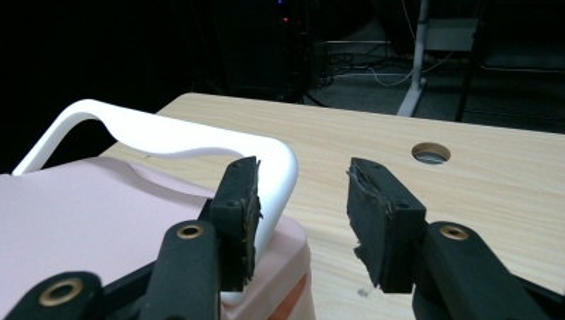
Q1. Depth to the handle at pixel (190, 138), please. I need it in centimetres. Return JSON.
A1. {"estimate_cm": 17.9}

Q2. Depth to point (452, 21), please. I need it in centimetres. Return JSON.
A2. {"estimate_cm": 140.4}

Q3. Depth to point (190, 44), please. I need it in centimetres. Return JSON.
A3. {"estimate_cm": 156.5}

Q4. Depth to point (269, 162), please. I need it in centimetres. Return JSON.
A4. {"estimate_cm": 14.9}

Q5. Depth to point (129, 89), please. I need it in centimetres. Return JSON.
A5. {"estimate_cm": 126.2}

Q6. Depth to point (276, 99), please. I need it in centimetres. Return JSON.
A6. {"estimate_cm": 177.4}

